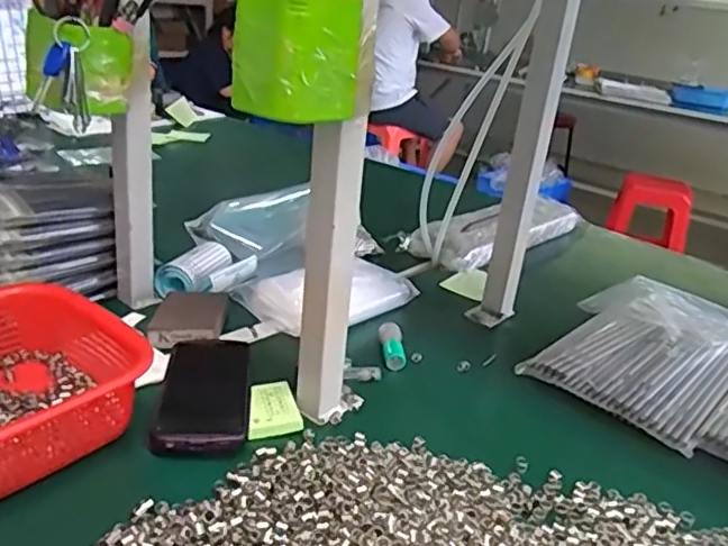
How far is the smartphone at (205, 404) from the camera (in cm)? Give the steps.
Opposite edges: (199, 340), (199, 454)
Physical size across the line of sight ≈ 10.4 cm
Size in pixels = 454 − 340 = 114 px
Focal length ≈ 680 px
Depth = focal length × physical size ÷ size in pixels = 680 × 10.4 ÷ 114 = 62.0 cm
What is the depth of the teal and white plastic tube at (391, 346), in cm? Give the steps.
Opposite edges: (387, 321), (397, 371)
Physical size across the line of sight ≈ 5.4 cm
Size in pixels = √((397 − 387)² + (371 − 321)²) = 51 px
Depth = focal length × physical size ÷ size in pixels = 680 × 5.4 ÷ 51 = 72.0 cm
